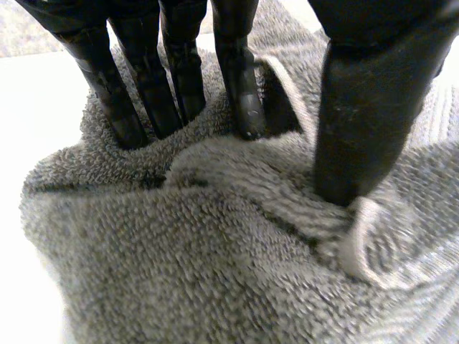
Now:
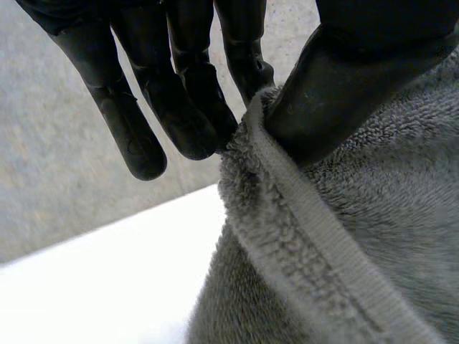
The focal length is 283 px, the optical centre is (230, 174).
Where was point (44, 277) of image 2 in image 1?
[13, 75]
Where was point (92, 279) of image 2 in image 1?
[60, 83]
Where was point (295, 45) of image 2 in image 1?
out of view
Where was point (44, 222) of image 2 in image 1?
[14, 26]
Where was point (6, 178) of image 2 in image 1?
out of view
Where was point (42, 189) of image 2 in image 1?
out of view
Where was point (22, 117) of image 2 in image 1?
out of view
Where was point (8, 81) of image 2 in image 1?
out of view
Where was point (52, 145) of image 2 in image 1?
out of view
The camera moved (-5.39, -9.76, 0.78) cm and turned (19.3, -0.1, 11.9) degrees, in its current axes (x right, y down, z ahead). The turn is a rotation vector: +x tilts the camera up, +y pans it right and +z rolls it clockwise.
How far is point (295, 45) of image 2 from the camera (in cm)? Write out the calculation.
Same point in image 1: out of view, so can't triangulate
Depth by eye: about 73.9 cm
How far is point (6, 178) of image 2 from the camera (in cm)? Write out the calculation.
Same point in image 1: out of view, so can't triangulate
Depth by eye: about 50.4 cm
